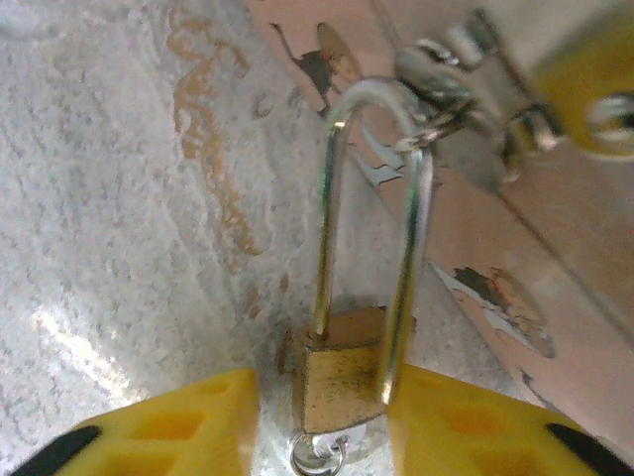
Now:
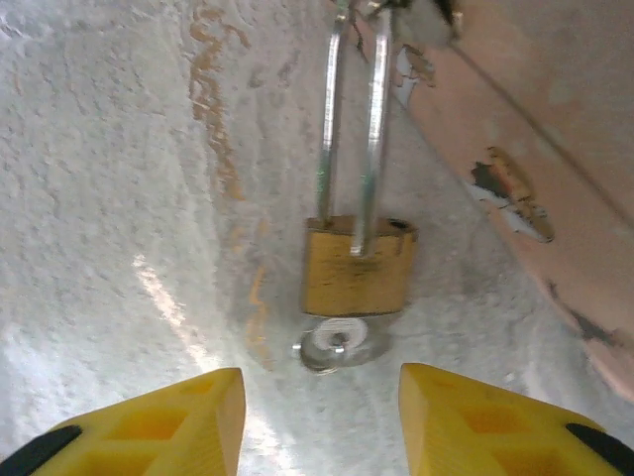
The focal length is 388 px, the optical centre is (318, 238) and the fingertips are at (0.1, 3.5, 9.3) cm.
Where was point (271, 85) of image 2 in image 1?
[280, 114]
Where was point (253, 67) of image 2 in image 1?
[255, 92]
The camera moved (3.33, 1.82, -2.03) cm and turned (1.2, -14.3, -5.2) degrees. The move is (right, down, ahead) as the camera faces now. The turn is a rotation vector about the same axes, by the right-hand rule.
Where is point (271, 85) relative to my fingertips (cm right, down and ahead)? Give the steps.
In image 1: (280, 114)
Lens distortion: small
Without the rotation = (280, 114) rotated by (-1.2, 14.3, 5.2) degrees = (388, 123)
Parallax in x = 388 - 271 = 117 px
Pixels from centre = 388 - 318 = 70 px
Depth = (focal length · move right - pixels from centre · move ahead) / parallax = (388 · 3.33 - 70 · (-2.03)) / 117 = (1292.04 - (-142.1)) / 117 = 1434.14 / 117 = 12.3 cm
Right of the camera = (x - centre x) · depth / focal length = (271 - 318) · 12.3 / 388 = -1.5 cm
Down from the camera = (y - centre y) · depth / focal length = (85 - 238) · 12.3 / 388 = -4.9 cm
From the fingertips = (right, down, depth) - fingertips = (-1.5, -4.9, 12.3) - (0.1, 3.5, 9.3) = (-1.6, -8.4, 3.0) cm
Would the fingertips close on that exact spot? no
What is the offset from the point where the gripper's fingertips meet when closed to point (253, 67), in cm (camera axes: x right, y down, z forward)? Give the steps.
In image 1: (255, 92)
Lens distortion: small
Without the rotation = (255, 92) rotated by (-1.2, 14.3, 5.2) degrees = (365, 101)
Parallax in x = 365 - 253 = 112 px
Pixels from centre = 365 - 318 = 47 px
Depth = (focal length · move right - pixels from centre · move ahead) / parallax = (388 · 3.33 - 47 · (-2.03)) / 112 = (1292.04 - (-95.41)) / 112 = 1387.45 / 112 = 12.4 cm
Right of the camera = (x - centre x) · depth / focal length = (253 - 318) · 12.4 / 388 = -2.1 cm
Down from the camera = (y - centre y) · depth / focal length = (67 - 238) · 12.4 / 388 = -5.5 cm
From the fingertips = (right, down, depth) - fingertips = (-2.1, -5.5, 12.4) - (0.1, 3.5, 9.3) = (-2.2, -9.0, 3.1) cm
Would the fingertips close on that exact spot? no
